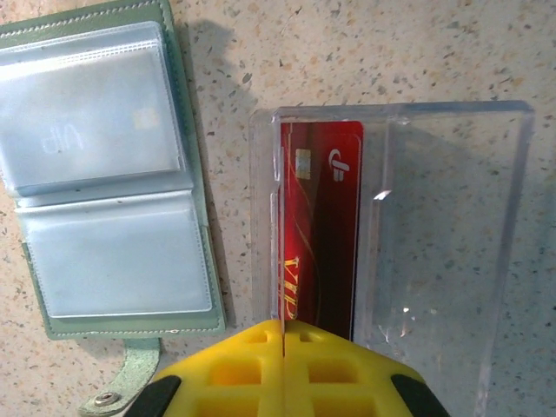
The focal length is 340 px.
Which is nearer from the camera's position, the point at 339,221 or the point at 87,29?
the point at 339,221

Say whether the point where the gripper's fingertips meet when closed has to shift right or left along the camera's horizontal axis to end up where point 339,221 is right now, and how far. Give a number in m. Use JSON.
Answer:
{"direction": "right", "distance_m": 0.018}

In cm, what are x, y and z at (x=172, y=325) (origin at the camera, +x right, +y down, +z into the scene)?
(-5.5, 5.9, 17.5)

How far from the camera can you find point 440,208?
0.493 ft

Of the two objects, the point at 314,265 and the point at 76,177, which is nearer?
the point at 314,265

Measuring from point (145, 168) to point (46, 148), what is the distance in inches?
1.94

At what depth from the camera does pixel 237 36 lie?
0.14 metres

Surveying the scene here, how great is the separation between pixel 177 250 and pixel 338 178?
93 millimetres

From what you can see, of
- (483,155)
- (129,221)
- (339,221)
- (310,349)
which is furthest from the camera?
(129,221)

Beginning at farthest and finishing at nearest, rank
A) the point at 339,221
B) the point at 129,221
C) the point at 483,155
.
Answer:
the point at 129,221 > the point at 483,155 > the point at 339,221

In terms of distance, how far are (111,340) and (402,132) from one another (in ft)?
0.62

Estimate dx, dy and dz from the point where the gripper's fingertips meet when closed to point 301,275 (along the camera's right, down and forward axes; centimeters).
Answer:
(0.6, -1.4, 1.8)

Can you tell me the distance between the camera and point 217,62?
0.487ft

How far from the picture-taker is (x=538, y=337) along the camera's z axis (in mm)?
158

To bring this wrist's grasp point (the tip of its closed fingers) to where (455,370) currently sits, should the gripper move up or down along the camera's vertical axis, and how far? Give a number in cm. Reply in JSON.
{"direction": "down", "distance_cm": 4.4}

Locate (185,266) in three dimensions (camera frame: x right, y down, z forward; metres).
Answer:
(-0.046, 0.026, 0.165)

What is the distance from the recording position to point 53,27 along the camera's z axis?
14.6cm

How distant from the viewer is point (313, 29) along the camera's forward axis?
0.14 meters

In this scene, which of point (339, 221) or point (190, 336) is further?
point (190, 336)

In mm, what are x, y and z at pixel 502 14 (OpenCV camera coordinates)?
(86, -77, 130)

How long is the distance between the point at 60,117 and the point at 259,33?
0.320ft

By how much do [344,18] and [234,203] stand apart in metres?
0.09

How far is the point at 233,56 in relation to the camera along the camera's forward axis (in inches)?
5.79

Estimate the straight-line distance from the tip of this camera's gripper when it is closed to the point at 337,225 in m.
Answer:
0.04

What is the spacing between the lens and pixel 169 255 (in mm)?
165

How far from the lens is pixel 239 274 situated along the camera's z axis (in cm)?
17.1

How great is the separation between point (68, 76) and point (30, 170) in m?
0.05
